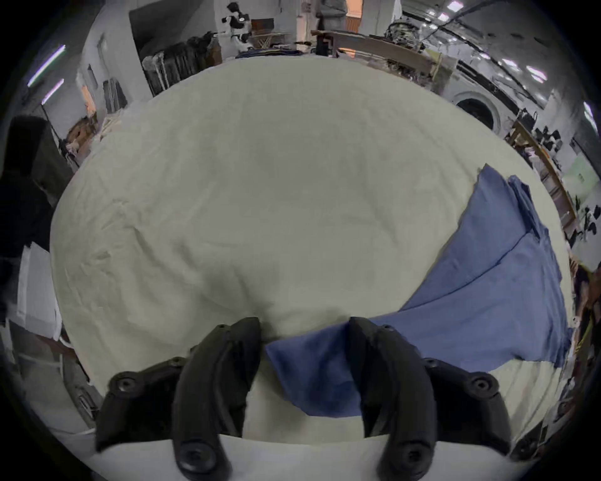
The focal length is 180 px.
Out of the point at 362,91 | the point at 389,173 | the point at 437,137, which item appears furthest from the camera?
the point at 362,91

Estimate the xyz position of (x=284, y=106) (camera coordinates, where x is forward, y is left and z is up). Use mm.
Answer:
(216, 24, 200)

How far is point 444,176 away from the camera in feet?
0.563

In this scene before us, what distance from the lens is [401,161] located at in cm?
17.4

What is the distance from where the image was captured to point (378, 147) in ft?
0.596

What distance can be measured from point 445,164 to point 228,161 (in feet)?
0.934

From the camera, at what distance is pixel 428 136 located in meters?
0.212

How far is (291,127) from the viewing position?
0.190 metres

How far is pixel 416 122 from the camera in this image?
230mm

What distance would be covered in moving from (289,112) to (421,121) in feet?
0.823

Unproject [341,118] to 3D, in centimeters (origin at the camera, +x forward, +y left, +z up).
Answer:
(20.6, -5.6, 17.1)

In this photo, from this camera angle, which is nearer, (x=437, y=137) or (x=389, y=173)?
(x=389, y=173)

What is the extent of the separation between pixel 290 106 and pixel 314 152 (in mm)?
122

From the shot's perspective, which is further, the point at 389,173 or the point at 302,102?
the point at 302,102

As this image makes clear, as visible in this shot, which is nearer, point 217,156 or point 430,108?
point 217,156

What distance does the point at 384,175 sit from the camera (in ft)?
0.541

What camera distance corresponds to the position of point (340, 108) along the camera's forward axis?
221 mm

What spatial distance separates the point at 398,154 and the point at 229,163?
7.75 inches

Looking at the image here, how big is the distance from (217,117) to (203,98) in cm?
13.8

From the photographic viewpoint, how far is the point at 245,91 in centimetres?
25.1

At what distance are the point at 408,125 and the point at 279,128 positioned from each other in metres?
0.215

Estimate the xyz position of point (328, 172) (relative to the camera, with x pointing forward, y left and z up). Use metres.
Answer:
(0.166, -0.028, 0.067)

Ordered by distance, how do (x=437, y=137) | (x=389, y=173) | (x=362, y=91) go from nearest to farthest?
(x=389, y=173), (x=437, y=137), (x=362, y=91)
